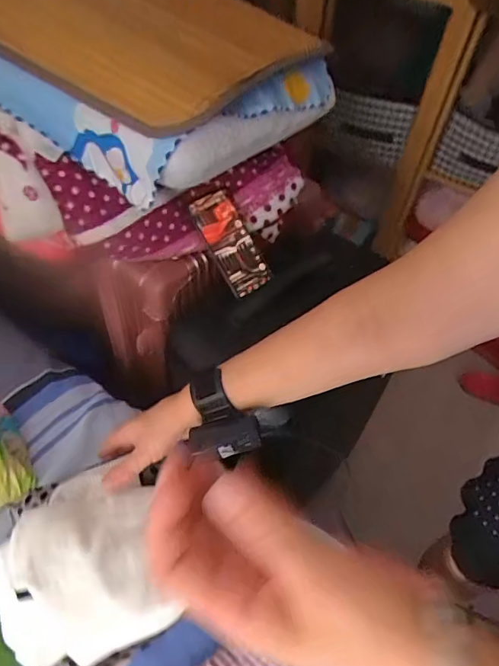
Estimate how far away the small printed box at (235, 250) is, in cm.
67.0
